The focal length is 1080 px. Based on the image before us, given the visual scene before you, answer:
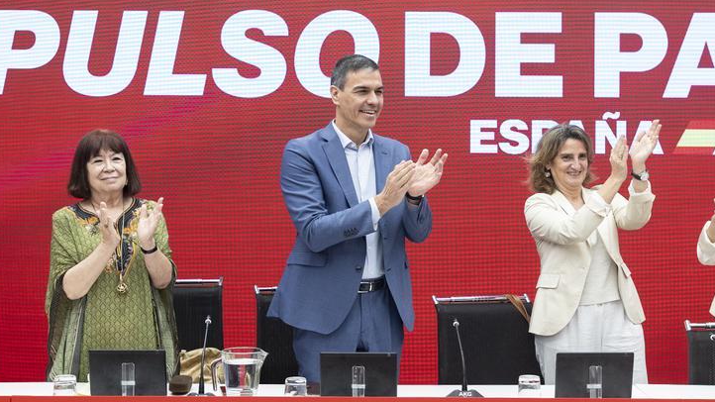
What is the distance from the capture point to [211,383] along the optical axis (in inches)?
112

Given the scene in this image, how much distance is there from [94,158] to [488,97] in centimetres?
216

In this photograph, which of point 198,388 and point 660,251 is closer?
point 198,388

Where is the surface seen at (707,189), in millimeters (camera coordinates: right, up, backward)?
(1622, 53, -4953)

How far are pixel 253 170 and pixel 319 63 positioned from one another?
583 mm

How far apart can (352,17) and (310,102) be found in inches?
17.2

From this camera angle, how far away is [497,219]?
5.01 m

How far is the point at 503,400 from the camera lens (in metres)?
2.18

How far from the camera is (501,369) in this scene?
3749mm

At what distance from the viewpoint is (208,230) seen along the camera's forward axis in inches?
199

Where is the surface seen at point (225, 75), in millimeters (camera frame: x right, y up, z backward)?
(-611, 579, -5035)

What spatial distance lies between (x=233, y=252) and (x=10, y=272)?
1.04m

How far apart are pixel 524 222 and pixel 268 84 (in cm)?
136

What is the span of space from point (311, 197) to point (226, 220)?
5.97ft

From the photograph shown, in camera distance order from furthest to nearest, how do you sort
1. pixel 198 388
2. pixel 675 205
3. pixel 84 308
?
pixel 675 205
pixel 84 308
pixel 198 388

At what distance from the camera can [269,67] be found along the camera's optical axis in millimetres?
5026

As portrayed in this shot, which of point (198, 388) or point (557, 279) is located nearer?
point (198, 388)

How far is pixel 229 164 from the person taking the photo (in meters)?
5.04

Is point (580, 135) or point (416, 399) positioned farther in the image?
point (580, 135)

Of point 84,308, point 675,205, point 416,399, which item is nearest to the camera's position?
point 416,399

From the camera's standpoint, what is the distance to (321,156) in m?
3.34

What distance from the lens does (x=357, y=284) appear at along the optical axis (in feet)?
10.7

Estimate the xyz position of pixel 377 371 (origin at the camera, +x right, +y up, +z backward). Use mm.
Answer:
(46, -387, -2438)
